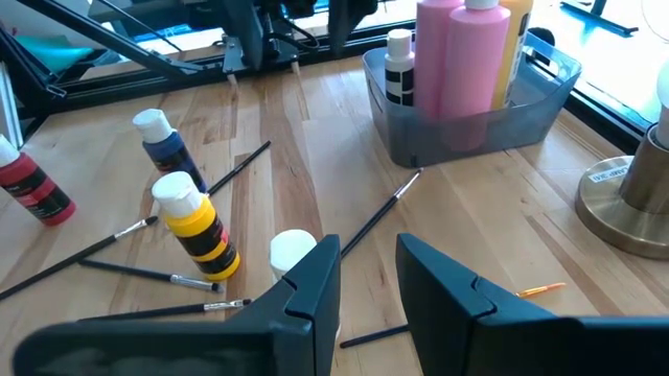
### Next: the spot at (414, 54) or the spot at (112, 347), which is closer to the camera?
Checking the spot at (414, 54) against the spot at (112, 347), the one with less depth is the spot at (112, 347).

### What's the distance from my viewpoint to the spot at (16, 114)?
The spot at (16, 114) is at a depth of 489 mm.

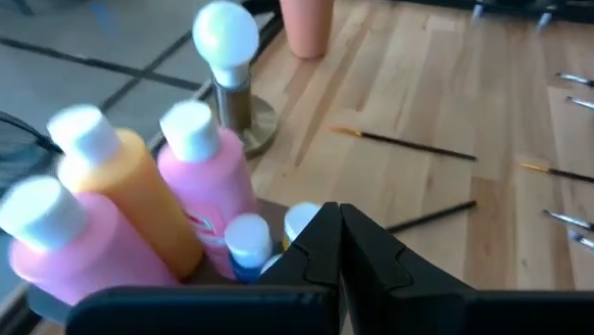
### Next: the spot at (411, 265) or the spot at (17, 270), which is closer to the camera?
Checking the spot at (411, 265) against the spot at (17, 270), the one with less depth is the spot at (411, 265).

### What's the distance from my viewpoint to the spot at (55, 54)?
The spot at (55, 54) is at a depth of 2279 mm.

